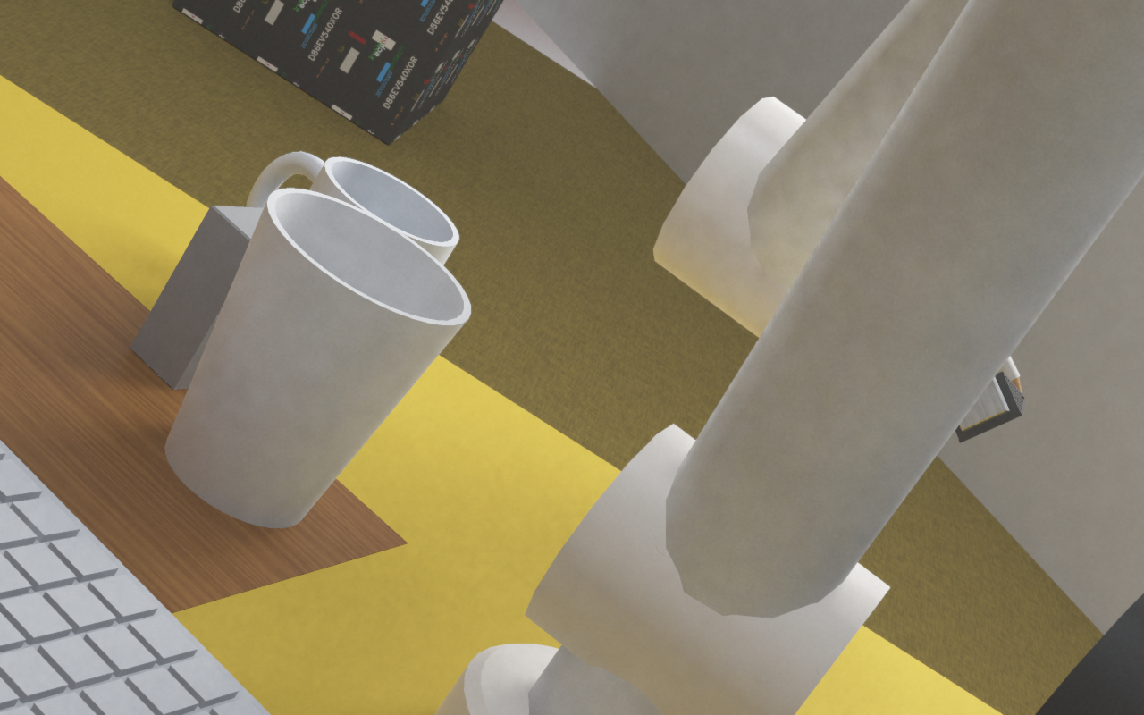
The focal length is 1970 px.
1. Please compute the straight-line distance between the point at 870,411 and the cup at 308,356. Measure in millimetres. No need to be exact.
225
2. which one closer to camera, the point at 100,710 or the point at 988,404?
point at 100,710
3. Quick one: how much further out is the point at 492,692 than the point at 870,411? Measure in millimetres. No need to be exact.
101
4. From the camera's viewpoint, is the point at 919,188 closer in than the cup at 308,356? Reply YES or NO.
YES
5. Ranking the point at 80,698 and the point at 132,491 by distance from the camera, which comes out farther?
point at 132,491
